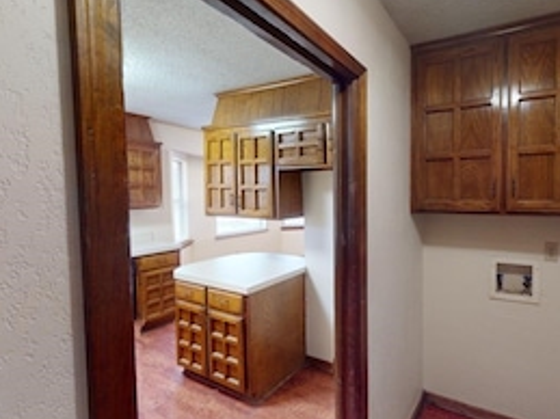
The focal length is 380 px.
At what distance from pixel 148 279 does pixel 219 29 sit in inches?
113

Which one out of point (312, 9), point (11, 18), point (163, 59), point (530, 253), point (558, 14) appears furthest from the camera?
point (163, 59)

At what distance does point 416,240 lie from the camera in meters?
1.99

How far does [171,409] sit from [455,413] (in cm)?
172

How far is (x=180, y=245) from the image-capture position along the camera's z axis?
176 inches

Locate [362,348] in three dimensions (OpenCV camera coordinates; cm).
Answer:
(36, 54, 142)

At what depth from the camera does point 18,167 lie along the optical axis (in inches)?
22.6

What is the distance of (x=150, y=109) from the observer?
374 centimetres

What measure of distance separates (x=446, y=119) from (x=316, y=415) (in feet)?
6.09

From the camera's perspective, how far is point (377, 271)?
1.56 m

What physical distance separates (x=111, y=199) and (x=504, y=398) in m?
2.19

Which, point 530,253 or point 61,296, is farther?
point 530,253

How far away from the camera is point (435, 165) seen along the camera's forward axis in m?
1.83

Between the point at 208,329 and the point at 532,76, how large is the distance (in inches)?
95.7

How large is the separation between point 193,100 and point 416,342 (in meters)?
2.42

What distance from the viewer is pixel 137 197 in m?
4.22

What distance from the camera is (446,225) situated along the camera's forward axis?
2.00 meters

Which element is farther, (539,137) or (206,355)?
(206,355)

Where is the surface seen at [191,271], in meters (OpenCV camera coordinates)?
(-0.50, 0.43, 2.92)

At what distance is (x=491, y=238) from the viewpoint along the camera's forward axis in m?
1.85

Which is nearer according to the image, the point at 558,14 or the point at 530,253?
the point at 558,14

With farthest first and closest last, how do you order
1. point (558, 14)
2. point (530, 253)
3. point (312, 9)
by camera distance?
point (530, 253) → point (558, 14) → point (312, 9)

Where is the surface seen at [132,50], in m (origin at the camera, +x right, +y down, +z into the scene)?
(-0.66, -0.83, 2.22)
